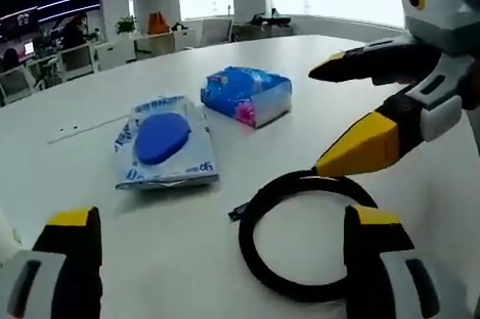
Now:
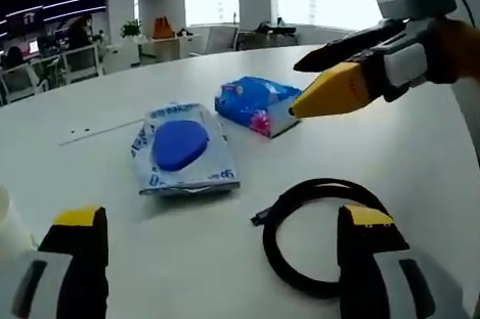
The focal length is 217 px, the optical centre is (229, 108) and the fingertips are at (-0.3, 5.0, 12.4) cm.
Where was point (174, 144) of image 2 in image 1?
[156, 138]
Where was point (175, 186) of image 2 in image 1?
[152, 180]
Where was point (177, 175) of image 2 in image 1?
[156, 169]
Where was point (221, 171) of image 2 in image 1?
[200, 163]
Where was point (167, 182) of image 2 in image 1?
[145, 176]
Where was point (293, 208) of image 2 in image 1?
[274, 202]
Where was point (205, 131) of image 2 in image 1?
[187, 123]
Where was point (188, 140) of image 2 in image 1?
[170, 133]
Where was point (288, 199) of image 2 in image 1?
[268, 193]
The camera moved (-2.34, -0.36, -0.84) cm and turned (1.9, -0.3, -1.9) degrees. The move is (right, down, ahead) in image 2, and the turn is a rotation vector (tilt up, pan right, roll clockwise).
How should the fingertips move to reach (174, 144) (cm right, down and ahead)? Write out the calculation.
In image 1: (156, 138)
Lens distortion: too large to triangulate
Estimated depth ~ 27.8 cm
Right of the camera ~ -7.3 cm
Down from the camera ~ 4.8 cm
From the fingertips = (right, down, depth) - fingertips = (-7.3, 4.8, 27.8) - (-0.3, 5.0, 12.4) = (-7.0, -0.2, 15.4) cm
Between the fingers? no
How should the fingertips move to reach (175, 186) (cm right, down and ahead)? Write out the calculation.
In image 1: (152, 180)
Lens distortion: too large to triangulate
Estimated depth ~ 19.9 cm
Right of the camera ~ -5.3 cm
Down from the camera ~ 7.7 cm
From the fingertips = (right, down, depth) - fingertips = (-5.3, 7.7, 19.9) - (-0.3, 5.0, 12.4) = (-5.0, 2.7, 7.5) cm
Between the fingers? no
